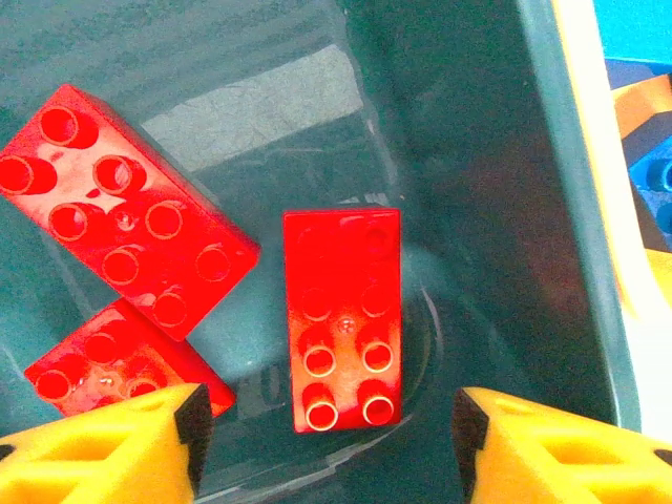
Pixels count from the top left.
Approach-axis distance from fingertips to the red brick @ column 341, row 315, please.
1.0in
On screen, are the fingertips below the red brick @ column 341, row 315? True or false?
true
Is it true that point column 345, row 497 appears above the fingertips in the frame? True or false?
false
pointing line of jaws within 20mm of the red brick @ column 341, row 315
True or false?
true
